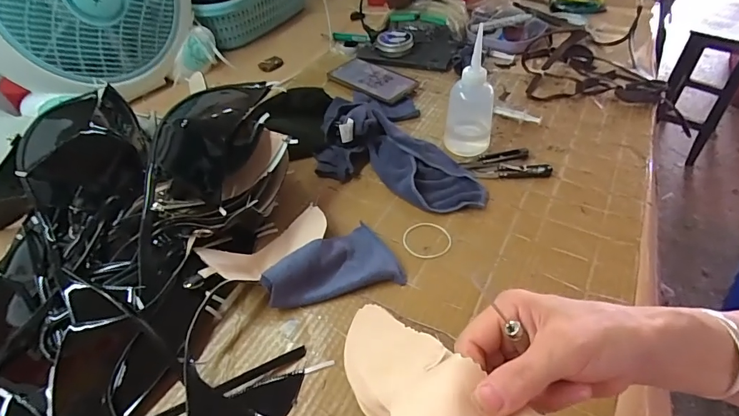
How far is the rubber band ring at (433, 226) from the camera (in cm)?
49.4
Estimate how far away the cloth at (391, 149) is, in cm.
57.7
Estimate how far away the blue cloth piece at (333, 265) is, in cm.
45.3
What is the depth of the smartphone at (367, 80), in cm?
73.8
